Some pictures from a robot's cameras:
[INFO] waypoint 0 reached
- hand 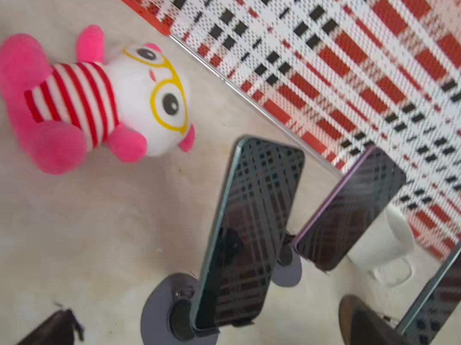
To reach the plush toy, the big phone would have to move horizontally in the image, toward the left.
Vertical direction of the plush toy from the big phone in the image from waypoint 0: up
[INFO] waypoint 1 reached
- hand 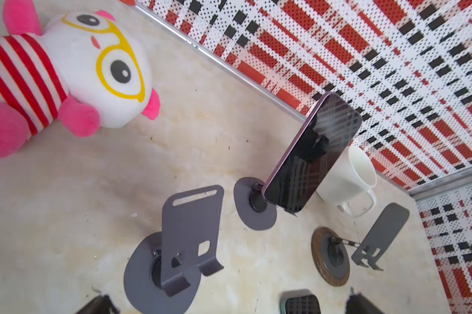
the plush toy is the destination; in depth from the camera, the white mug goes closer
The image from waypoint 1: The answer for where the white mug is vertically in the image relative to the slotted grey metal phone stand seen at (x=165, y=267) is up.
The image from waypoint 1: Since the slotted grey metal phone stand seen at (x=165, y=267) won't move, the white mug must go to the left in the image to meet it.
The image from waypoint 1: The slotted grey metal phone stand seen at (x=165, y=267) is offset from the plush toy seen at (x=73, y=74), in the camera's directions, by 0.095 metres right, 0.161 metres down and 0.028 metres back.
